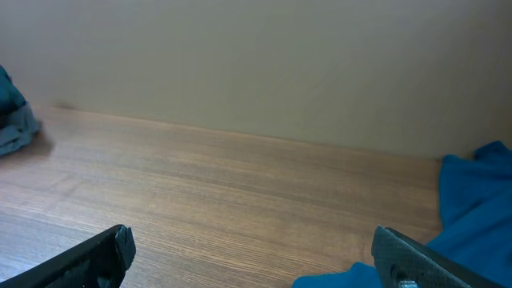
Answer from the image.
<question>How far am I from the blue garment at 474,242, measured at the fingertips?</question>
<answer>38.0 cm from the fingertips.</answer>
